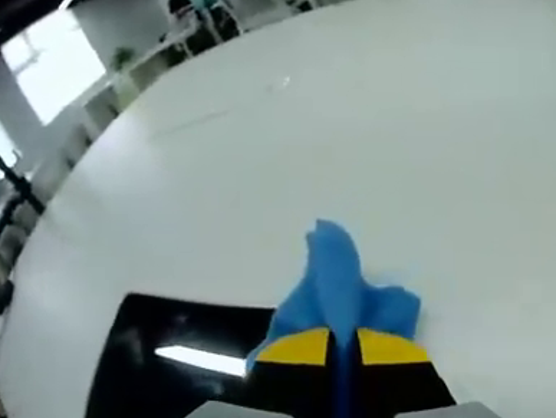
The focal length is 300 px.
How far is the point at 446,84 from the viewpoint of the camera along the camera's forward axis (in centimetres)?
26.8

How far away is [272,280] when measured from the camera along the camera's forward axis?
203mm

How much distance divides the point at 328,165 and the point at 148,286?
0.648 feet

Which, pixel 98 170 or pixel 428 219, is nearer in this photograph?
pixel 428 219

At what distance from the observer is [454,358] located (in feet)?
0.388

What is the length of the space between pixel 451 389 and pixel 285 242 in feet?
0.491

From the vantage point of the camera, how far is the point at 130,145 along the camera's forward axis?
0.596 meters

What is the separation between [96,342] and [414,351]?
28.7cm

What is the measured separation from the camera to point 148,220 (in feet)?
1.100

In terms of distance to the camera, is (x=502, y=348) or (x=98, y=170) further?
(x=98, y=170)

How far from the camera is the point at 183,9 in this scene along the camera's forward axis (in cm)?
373.6

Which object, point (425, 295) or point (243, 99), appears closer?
point (425, 295)

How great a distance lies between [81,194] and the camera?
553 mm

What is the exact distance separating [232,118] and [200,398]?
363 millimetres

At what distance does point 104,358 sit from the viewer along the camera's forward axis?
0.712ft

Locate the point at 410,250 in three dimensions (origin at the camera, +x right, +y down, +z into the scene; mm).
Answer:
(80, 26, 171)

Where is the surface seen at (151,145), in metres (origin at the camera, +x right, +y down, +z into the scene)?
(-0.236, -0.112, 0.517)
